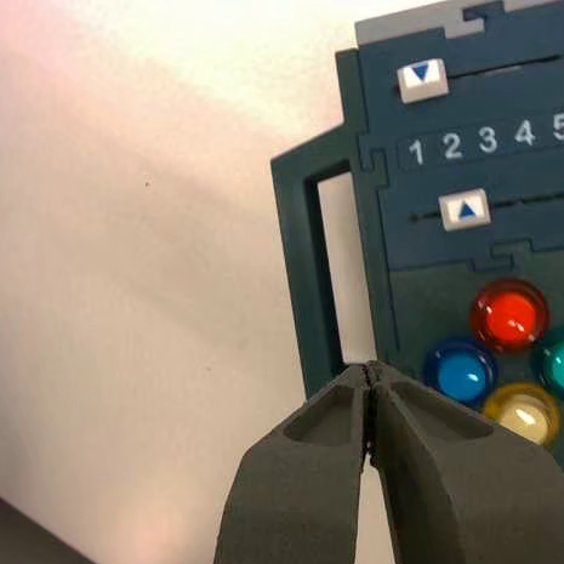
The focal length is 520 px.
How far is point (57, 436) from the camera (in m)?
0.383
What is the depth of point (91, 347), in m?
0.368
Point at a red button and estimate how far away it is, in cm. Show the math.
Location: (510, 315)
Endpoints: (482, 342), (535, 288)
Apparent size = √((535 − 482)² + (342 − 288)²) = 76 px
Physical size ≈ 3.2 cm
Depth = focal length × physical size / apparent size = 520 × 3.2 / 76 = 21.9 cm
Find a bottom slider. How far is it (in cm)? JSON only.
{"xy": [466, 209], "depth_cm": 20.8}
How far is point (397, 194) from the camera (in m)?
0.227
